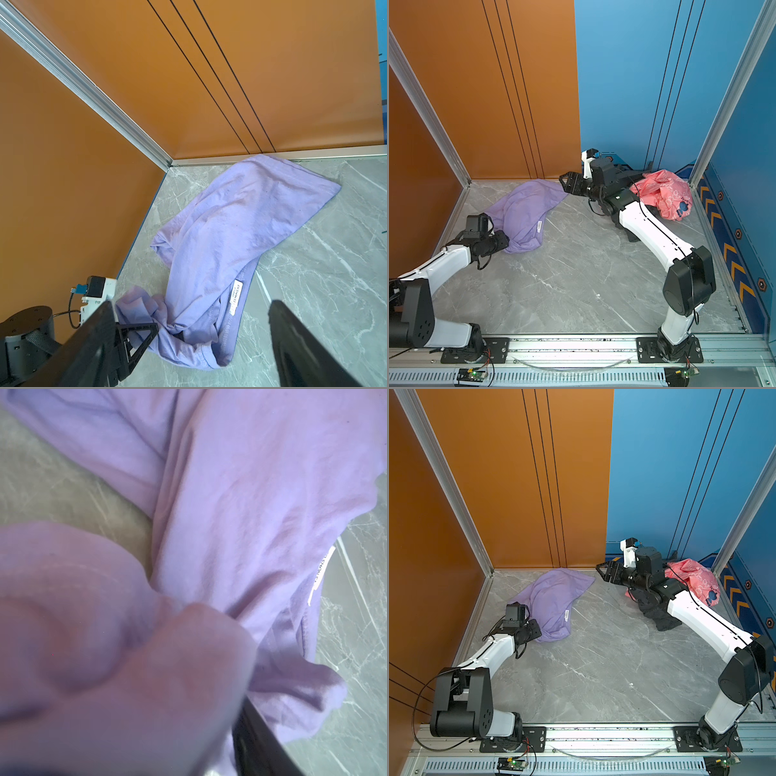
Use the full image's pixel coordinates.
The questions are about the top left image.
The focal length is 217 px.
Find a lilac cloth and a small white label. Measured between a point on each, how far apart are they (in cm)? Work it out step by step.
Lilac cloth: pixel (227, 230), depth ≈ 44.9 cm
Small white label: pixel (236, 296), depth ≈ 39.9 cm
Difference in the image plane ≈ 10.5 cm
Depth difference = 44.9 − 39.9 = 5.0 cm
Straight-line distance = √(difference in the image plane² + depth difference²) = √(10.5² + 5.0²) = 11.6 cm
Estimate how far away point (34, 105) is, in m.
0.537
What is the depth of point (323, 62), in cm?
32.3
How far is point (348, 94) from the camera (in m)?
0.348
